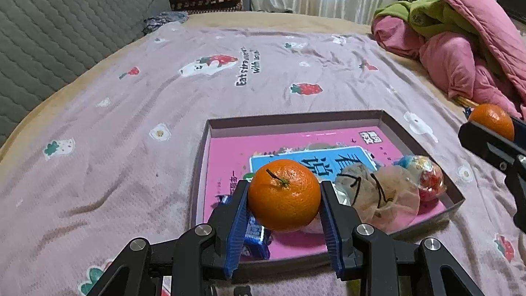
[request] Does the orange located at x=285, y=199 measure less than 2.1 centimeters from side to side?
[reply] No
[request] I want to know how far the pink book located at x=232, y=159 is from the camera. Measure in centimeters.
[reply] 30.1 centimeters
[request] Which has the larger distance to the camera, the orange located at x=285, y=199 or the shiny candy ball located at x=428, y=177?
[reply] The shiny candy ball
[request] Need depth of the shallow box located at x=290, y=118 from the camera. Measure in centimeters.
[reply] 35.7 centimeters
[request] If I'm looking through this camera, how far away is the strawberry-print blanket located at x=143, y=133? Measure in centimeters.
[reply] 30.6 centimeters
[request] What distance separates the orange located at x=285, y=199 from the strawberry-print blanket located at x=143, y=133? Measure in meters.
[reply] 0.308 meters
